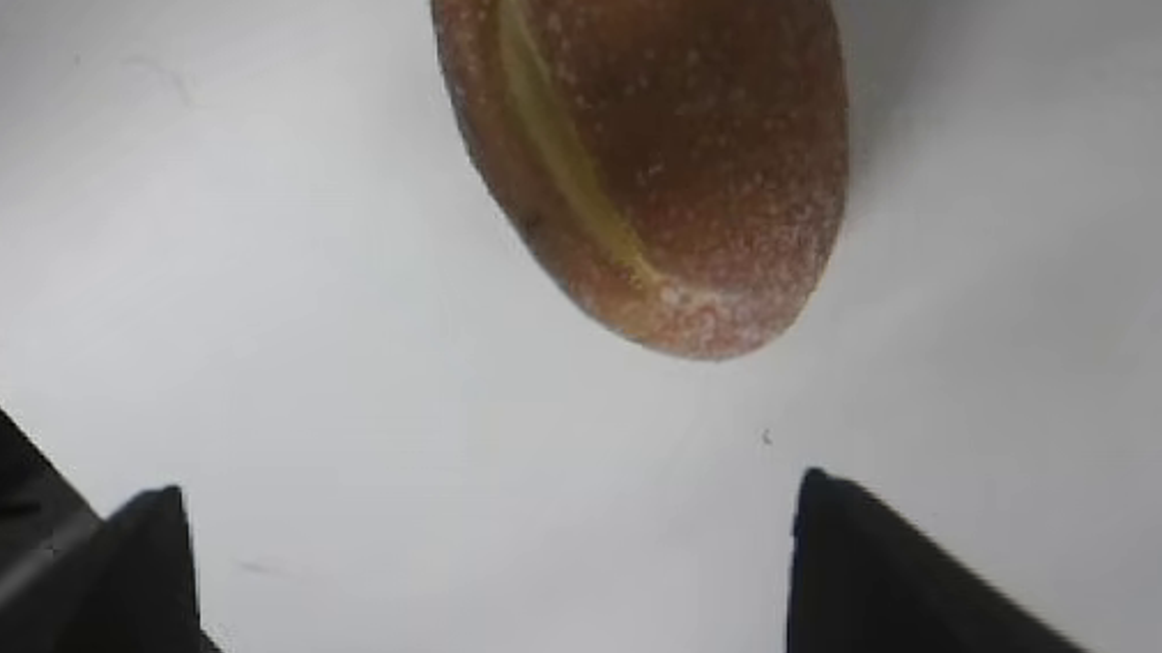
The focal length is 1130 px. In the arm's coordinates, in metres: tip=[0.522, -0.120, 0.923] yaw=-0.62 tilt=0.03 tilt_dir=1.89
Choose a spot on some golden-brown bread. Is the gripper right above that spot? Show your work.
Golden-brown bread: pixel (640, 54)
Spot straight below the gripper: (492, 202)
Offset right in the picture ≈ 0.022 m
Offset up in the picture ≈ 0.041 m
Picture right, in the arm's axes = (cos(yaw), sin(yaw)) = (cos(-0.62), sin(-0.62)) = (0.814, -0.581)
Picture up, in the arm's axes = (-sin(yaw), cos(yaw)) = (0.581, 0.814)
Move = offset right · picture right + offset up · picture up = 0.022 · (0.814, -0.581) + 0.041 · (0.581, 0.814) = (0.042, 0.021) m
New position = tip + move = (0.522, -0.120) + (0.042, 0.021) = (0.564, -0.099) m
Length of the move = √(0.042² + 0.021²) = 0.047 m
Lined up (within 0.02 m)? 0.047 ≥ 0.02, so no
